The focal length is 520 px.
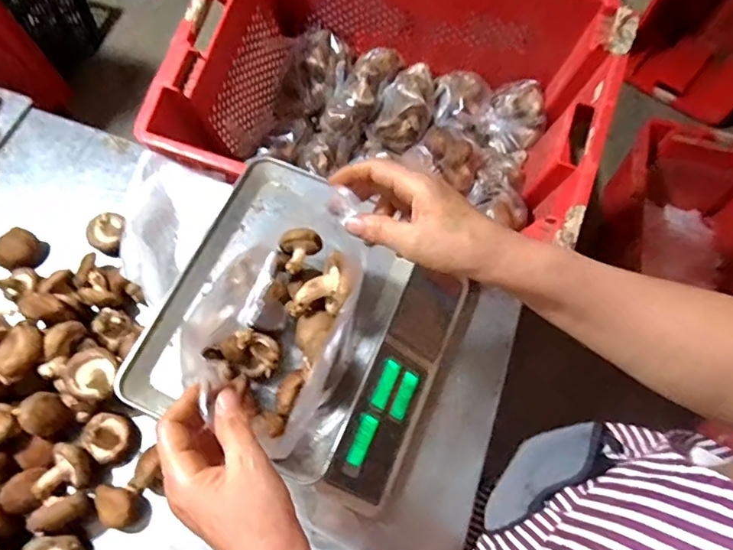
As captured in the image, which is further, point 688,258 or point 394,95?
point 688,258

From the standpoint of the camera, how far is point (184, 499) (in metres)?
0.325

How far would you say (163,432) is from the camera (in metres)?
0.347

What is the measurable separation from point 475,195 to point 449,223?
44.0 centimetres

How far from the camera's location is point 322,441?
524mm

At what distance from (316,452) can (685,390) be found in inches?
13.02

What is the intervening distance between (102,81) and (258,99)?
1.115 meters

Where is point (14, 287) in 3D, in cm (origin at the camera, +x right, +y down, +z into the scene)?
(-44.1, 1.5, 64.7)

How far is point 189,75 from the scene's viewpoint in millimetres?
727

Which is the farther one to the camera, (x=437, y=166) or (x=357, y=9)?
(x=357, y=9)

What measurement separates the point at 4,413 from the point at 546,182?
75.4cm

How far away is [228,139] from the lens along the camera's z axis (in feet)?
2.812

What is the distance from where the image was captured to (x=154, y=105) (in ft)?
2.338

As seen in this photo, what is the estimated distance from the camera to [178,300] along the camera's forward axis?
1.875 feet

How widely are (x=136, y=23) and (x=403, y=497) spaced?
1892mm

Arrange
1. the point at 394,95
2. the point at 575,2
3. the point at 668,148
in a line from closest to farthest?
the point at 575,2
the point at 394,95
the point at 668,148

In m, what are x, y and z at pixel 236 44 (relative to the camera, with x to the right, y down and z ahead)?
(-0.203, -0.359, 0.812)

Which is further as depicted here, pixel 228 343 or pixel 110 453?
pixel 110 453

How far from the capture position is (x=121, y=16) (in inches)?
69.61

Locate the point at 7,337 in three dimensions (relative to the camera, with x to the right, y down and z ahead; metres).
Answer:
(-0.396, 0.069, 0.569)

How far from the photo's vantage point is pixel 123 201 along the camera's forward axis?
0.710 m

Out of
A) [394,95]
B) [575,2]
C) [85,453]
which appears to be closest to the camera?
[85,453]

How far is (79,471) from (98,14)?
5.492 feet
